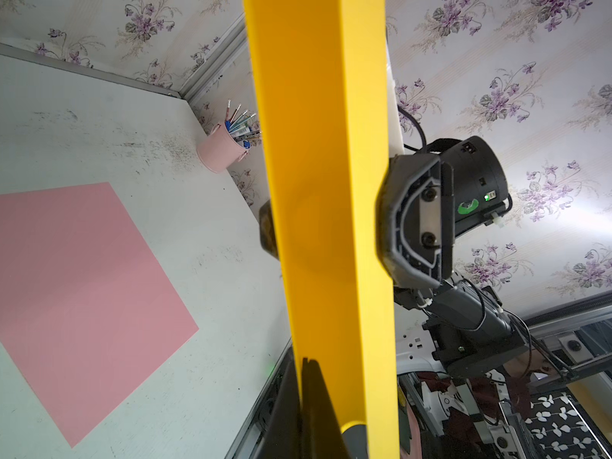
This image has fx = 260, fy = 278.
- the pink sheet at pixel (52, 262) left/right of gripper: Left
- lens-to-pink sheet distance: 34.6cm
